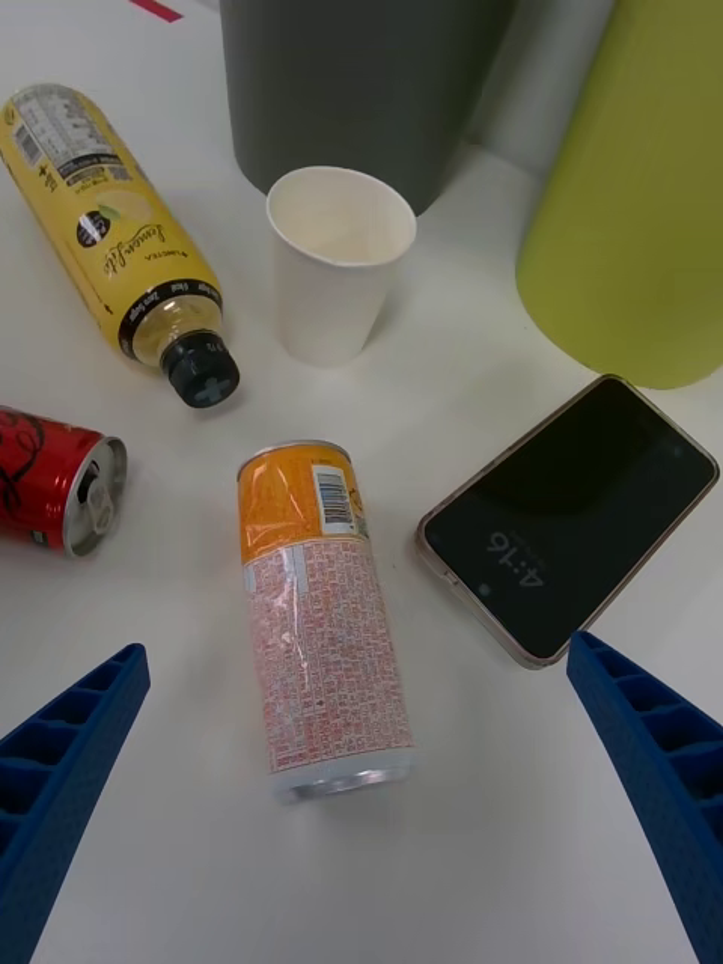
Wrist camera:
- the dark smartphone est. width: 7.8 centimetres.
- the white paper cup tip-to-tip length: 9.9 centimetres.
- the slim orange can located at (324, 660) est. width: 5.0 centimetres.
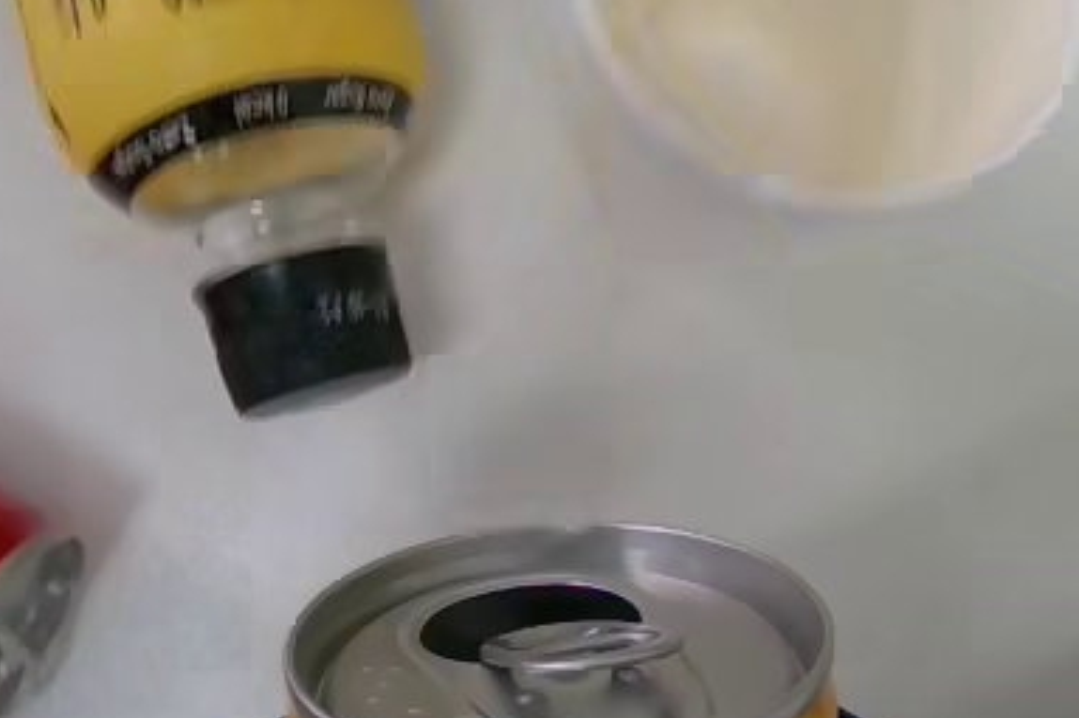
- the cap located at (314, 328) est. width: 3.0 centimetres.
